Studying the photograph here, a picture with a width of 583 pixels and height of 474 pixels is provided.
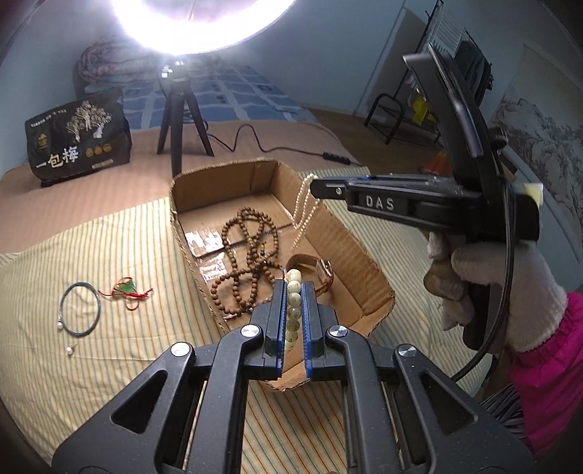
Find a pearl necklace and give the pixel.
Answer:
(302,214)

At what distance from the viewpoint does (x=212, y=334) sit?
0.203 metres

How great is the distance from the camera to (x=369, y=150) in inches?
57.12

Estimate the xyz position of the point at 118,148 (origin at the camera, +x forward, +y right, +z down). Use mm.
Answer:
(294, -311, -146)

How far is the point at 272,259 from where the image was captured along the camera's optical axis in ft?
0.913

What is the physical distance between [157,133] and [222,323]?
0.455m

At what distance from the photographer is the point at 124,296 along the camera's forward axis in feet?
0.631

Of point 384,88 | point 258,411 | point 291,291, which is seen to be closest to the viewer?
point 291,291

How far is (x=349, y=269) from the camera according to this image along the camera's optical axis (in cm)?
27.1

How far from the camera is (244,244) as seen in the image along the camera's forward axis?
0.280 meters

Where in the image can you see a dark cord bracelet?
(80, 310)

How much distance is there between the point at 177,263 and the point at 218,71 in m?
1.136

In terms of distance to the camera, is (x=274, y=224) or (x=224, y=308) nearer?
(x=224, y=308)

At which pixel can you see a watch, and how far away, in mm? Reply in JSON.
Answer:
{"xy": [321, 270], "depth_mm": 260}

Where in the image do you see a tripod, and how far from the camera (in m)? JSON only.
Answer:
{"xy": [180, 120], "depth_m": 0.278}

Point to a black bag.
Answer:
(78, 138)

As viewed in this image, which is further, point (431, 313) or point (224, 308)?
point (431, 313)

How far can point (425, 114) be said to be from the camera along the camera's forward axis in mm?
1600

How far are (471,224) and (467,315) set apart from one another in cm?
8.2

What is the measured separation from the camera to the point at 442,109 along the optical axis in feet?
0.266

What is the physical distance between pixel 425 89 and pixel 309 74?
1.809 metres

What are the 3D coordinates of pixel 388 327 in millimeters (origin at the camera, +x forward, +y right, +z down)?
(257, 127, 128)

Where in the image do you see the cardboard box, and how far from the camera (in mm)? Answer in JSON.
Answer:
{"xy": [364, 255], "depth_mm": 250}
